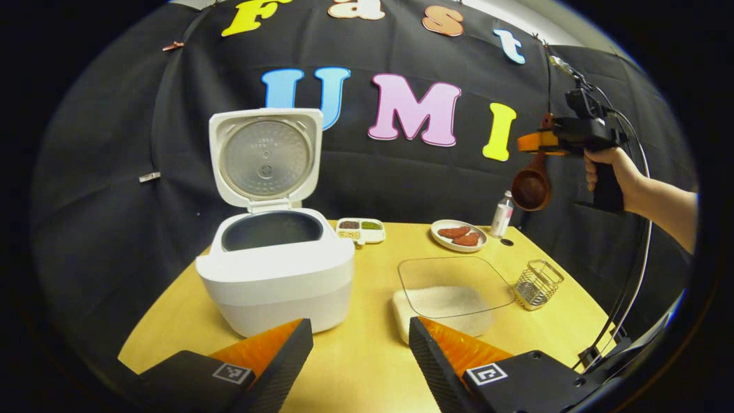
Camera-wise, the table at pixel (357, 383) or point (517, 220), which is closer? It looks like the table at pixel (357, 383) is nearer.
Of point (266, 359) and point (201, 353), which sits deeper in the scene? It would be point (201, 353).
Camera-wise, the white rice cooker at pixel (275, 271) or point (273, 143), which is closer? The white rice cooker at pixel (275, 271) is nearer the lens.
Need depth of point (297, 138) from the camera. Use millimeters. Somewhere near 437 mm.
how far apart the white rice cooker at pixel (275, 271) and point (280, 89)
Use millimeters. approx 742 mm
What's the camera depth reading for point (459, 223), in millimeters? Maybe 802 mm.
